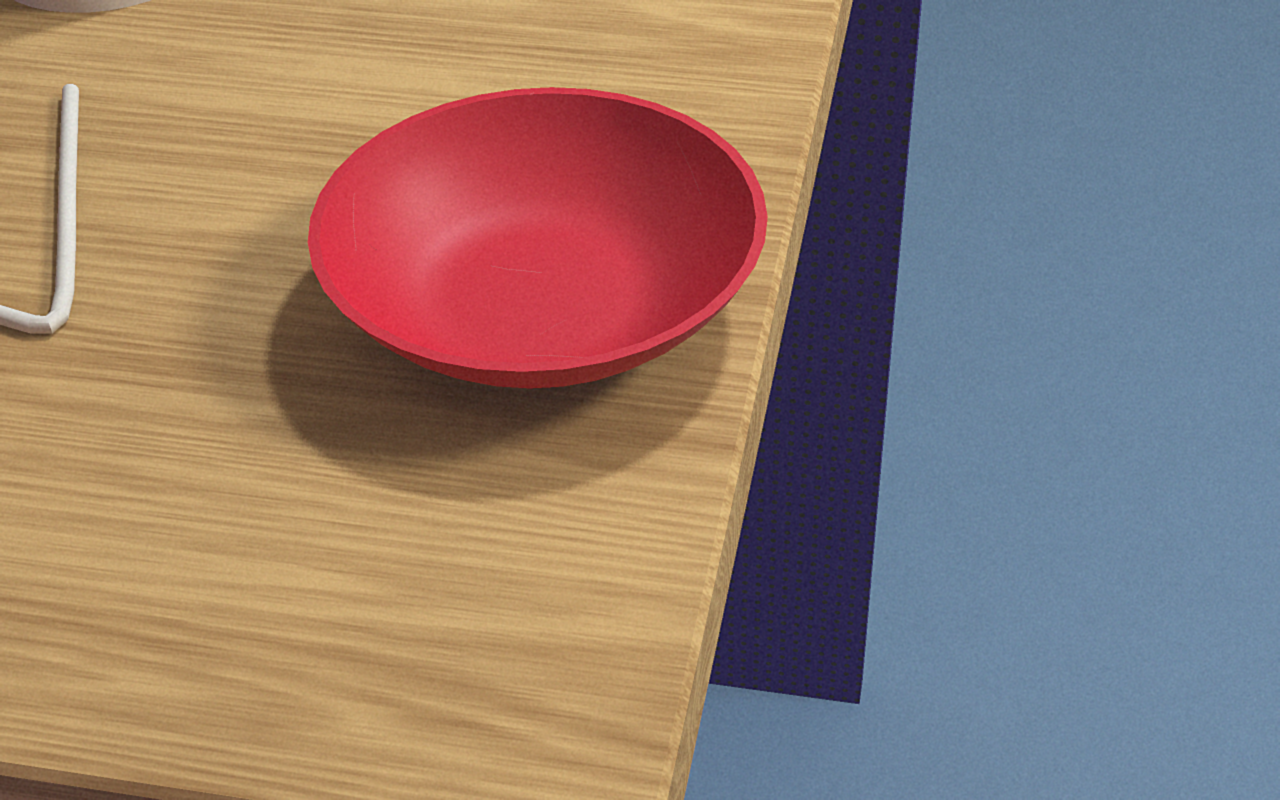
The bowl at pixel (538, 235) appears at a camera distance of 534 mm.
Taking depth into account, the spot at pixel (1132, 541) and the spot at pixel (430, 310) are 1160 mm apart.
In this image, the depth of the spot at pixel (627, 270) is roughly 522 mm.
